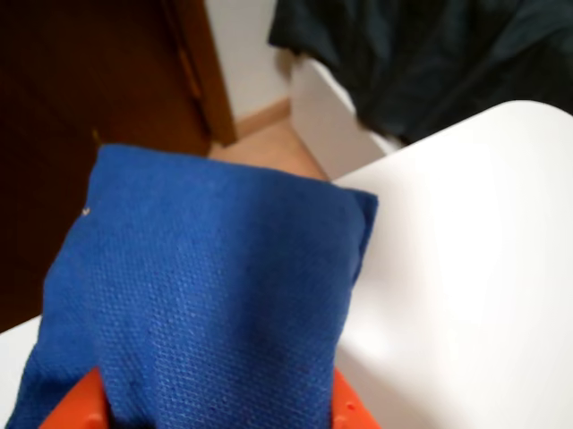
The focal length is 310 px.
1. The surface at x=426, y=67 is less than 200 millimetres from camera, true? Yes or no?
No
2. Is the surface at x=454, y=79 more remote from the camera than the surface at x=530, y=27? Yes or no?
Yes
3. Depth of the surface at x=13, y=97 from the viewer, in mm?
341 millimetres
